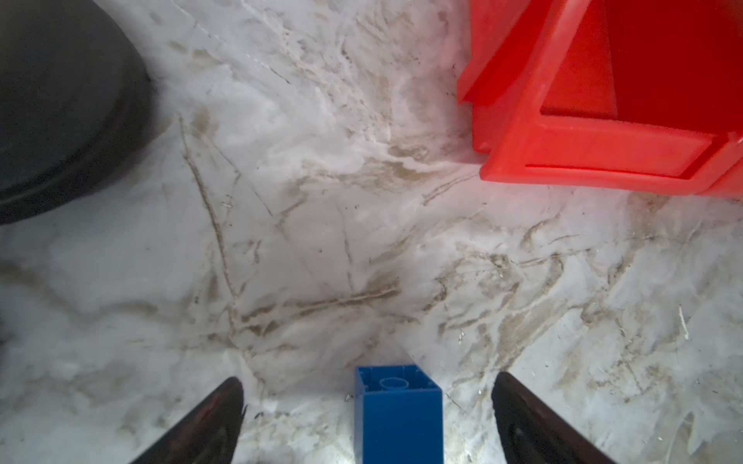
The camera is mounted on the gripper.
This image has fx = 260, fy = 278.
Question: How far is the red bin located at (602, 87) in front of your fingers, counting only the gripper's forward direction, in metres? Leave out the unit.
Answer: 0.130

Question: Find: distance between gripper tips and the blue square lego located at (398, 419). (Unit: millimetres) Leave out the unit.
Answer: 18

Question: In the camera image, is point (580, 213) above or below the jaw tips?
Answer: above

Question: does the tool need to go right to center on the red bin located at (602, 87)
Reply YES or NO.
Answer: YES

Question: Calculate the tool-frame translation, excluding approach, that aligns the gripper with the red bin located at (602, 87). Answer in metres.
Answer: 0.155 to the right and 0.098 up

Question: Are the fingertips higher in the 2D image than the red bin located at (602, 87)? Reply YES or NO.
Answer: NO

